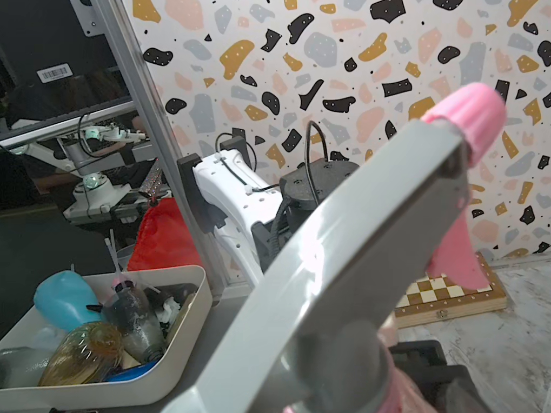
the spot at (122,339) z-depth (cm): 74
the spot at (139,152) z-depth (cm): 84
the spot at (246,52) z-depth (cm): 64
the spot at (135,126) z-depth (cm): 85
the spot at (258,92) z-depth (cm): 67
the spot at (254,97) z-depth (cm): 68
